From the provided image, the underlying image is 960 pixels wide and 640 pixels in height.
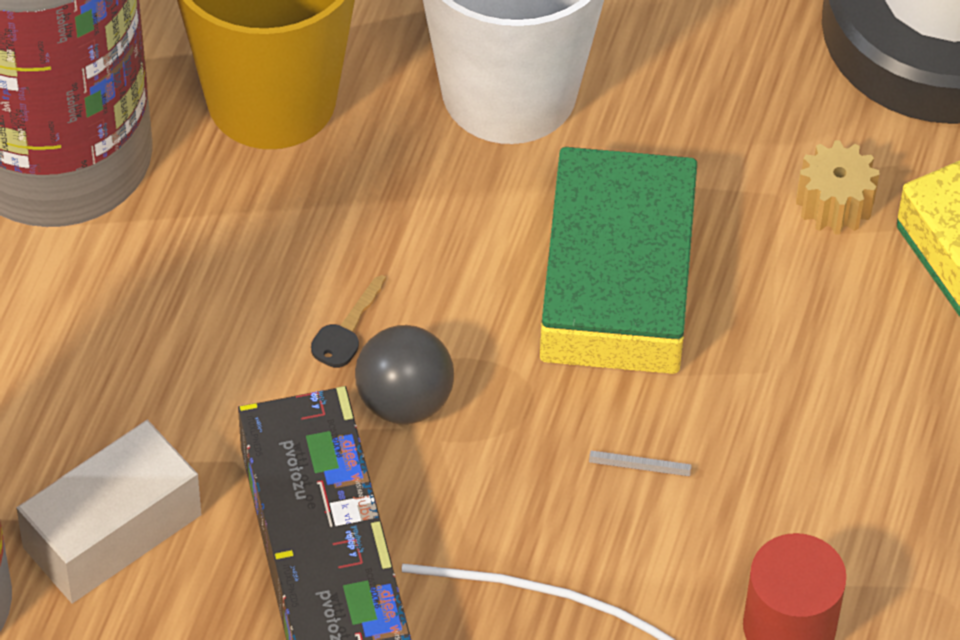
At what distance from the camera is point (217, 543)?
1.592 meters

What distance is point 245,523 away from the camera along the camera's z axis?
159.8cm

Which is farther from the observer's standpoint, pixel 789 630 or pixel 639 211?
pixel 639 211

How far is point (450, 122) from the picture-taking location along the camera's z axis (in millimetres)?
1717

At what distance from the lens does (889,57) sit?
5.572ft

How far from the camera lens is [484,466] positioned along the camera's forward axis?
1.616 metres

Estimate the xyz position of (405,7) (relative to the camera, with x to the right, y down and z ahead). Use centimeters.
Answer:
(-3.5, -14.6, 175.4)

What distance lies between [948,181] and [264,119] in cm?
30.6

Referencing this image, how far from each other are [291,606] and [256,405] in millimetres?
99

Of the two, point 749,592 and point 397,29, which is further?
point 397,29

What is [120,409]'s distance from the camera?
1.629m

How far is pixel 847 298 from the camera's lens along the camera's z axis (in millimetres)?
1667

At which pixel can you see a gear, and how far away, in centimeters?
(837, 187), 167.2 centimeters

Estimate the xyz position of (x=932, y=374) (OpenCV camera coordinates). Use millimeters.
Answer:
(198, 24, 1646)

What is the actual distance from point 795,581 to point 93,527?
0.290m

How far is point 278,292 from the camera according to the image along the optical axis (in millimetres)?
1664

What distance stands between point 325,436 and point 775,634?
206 mm
